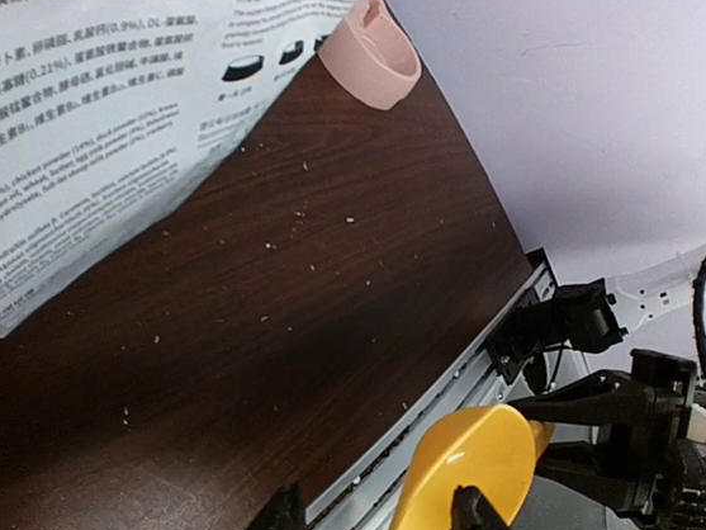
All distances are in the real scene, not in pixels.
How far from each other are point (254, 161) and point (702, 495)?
37.8 centimetres

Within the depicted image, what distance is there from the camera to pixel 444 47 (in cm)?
72.1

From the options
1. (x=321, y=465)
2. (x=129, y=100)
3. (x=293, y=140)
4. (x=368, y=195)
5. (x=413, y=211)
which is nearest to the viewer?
(x=129, y=100)

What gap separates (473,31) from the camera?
0.676 meters

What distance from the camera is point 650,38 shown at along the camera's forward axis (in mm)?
496

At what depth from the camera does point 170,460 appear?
0.229 meters

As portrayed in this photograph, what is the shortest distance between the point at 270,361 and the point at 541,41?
66.5cm

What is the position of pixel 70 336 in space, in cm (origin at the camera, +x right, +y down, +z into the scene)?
(-17.0, 4.1, 21.6)

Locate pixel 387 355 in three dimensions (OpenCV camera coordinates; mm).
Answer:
(31, 83, 386)

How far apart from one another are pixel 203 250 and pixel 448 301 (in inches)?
11.38

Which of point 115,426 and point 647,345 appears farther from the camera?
point 647,345

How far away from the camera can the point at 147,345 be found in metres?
0.248

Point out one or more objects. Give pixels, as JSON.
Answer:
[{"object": "scoop", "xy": [460, 481]}]

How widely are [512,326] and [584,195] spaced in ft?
0.956

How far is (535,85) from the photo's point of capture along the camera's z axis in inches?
25.31

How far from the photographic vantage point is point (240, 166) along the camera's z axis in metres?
0.348

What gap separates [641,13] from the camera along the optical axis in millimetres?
489

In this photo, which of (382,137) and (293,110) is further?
(382,137)
